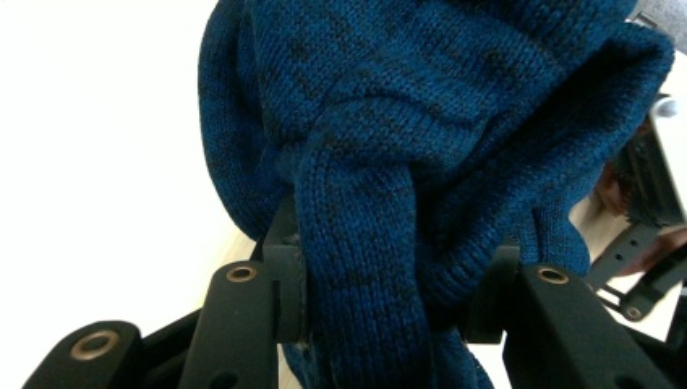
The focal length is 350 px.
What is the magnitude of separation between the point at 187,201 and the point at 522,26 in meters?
0.198

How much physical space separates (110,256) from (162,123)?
85 mm

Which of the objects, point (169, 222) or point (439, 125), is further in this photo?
point (169, 222)

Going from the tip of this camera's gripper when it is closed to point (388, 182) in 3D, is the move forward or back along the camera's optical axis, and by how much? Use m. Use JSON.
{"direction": "back", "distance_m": 0.041}

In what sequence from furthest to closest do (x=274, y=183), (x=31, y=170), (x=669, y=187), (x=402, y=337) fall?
(x=31, y=170), (x=669, y=187), (x=274, y=183), (x=402, y=337)

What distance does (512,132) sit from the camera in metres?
0.081

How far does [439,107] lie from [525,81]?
0.019 meters

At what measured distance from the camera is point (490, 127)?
8.0 centimetres

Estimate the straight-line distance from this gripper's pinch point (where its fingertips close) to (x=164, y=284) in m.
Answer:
0.151

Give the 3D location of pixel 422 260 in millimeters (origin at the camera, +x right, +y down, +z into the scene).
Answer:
(17, 15, 78)

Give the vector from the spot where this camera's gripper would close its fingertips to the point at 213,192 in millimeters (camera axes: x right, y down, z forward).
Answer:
(-90, -9, 104)

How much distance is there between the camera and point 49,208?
0.201m

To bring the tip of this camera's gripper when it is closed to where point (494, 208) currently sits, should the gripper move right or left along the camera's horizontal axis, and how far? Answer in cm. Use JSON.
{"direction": "right", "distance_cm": 2.3}

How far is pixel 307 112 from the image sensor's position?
8.0 centimetres

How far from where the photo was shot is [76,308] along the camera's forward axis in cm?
19.4

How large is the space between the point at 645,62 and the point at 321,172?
75 mm

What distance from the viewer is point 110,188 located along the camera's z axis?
0.682 feet

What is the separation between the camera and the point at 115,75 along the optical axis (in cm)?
22.1

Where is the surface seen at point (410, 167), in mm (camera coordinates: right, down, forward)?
(14, -6, 75)

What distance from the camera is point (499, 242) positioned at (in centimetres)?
7.5

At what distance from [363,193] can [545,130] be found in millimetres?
46

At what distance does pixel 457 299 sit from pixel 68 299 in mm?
217

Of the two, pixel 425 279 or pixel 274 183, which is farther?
pixel 274 183

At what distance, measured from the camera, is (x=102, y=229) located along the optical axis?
0.667ft

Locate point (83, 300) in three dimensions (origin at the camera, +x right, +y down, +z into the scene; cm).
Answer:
(-14.6, 5.9, 19.5)

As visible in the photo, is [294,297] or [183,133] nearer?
[294,297]

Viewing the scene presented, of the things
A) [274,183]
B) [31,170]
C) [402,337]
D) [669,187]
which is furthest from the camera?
[31,170]
